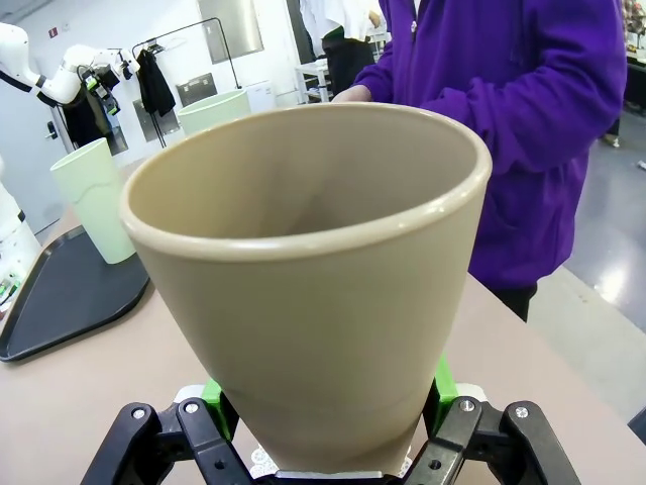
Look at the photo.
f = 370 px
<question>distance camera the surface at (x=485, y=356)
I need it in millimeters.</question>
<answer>234 millimeters.</answer>
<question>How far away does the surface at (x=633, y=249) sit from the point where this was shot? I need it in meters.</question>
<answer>1.454 meters.</answer>
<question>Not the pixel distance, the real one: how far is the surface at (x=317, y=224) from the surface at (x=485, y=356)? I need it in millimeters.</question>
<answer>178 millimeters.</answer>
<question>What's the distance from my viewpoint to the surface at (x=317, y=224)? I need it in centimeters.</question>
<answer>12.6 centimeters.</answer>
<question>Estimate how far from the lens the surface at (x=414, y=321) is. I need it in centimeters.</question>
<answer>6.7 centimeters.</answer>
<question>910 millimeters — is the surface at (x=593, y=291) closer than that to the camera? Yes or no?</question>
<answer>No.</answer>
